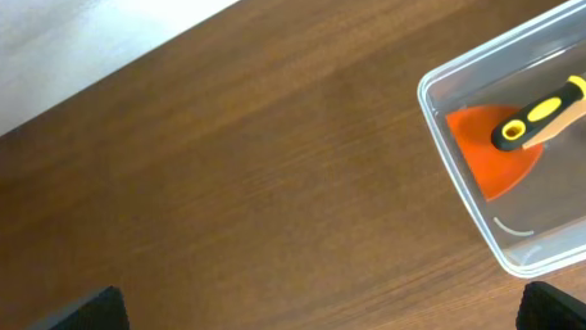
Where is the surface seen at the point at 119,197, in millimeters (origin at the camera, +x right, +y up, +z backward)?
(-228, -42, -571)

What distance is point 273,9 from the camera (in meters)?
0.53

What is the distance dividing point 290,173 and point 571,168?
0.966ft

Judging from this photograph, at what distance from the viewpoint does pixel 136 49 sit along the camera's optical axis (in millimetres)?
576

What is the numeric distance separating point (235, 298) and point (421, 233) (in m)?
0.23

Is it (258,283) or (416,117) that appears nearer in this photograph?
(416,117)

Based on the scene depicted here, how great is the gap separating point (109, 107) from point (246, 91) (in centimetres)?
21.1

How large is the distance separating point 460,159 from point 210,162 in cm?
29.7

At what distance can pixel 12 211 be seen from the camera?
0.64 meters

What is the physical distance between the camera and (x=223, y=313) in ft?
1.63

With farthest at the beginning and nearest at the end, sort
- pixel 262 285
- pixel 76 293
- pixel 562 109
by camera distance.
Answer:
pixel 76 293 > pixel 262 285 > pixel 562 109

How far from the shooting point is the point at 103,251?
569 millimetres

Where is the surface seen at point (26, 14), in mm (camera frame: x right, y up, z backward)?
(-286, 162, -465)

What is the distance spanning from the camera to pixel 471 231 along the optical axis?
16.25 inches

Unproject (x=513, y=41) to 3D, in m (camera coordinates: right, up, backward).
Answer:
(0.222, 0.124, -0.400)

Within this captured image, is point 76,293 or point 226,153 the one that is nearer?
point 226,153

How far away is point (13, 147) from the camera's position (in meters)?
0.65

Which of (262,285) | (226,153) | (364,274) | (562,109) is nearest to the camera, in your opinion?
(562,109)

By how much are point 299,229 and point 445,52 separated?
256 mm

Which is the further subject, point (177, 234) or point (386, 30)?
point (177, 234)

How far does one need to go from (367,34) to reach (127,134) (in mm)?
344

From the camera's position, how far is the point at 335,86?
0.48 meters

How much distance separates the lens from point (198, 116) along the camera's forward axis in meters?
0.54
